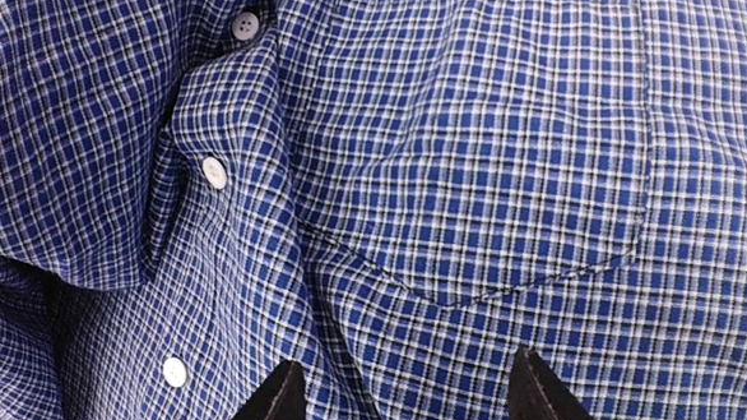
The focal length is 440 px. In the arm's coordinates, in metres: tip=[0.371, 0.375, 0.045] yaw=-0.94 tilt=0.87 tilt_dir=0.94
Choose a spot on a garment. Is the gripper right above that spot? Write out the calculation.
Garment: at (380, 121)
Where the gripper would land: (433, 368)
Error right in the picture ≈ -0.019 m
Error up in the picture ≈ 0.084 m
Picture right, in the arm's axes = (cos(yaw), sin(yaw)) = (cos(-0.94), sin(-0.94)) = (0.590, -0.808)
Picture up, in the arm's axes = (-sin(yaw), cos(yaw)) = (0.808, 0.590)
Move = error right × picture right + error up × picture up = -0.019 × (0.590, -0.808) + 0.084 × (0.808, 0.590) = (0.057, 0.065) m
Goal = tip + move = (0.371, 0.375) + (0.057, 0.065) = (0.428, 0.440) m
Length of the move = √(0.057² + 0.065²) = 0.086 m
Lined up (within 0.02 m)? 0.086 ≥ 0.02, so no
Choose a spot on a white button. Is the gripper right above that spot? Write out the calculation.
White button: at (213, 170)
Where the gripper would land: (433, 368)
Error right in the picture ≈ -0.081 m
Error up in the picture ≈ 0.068 m
Picture right, in the arm's axes = (cos(yaw), sin(yaw)) = (cos(-0.94), sin(-0.94)) = (0.590, -0.808)
Picture up, in the arm's axes = (-sin(yaw), cos(yaw)) = (0.808, 0.590)
Move = error right × picture right + error up × picture up = -0.081 × (0.590, -0.808) + 0.068 × (0.808, 0.590) = (0.007, 0.106) m
Goal = tip + move = (0.371, 0.375) + (0.007, 0.106) = (0.378, 0.481) m
Length of the move = √(0.007² + 0.106²) = 0.106 m
Lined up (within 0.02 m)? 0.106 ≥ 0.02, so no
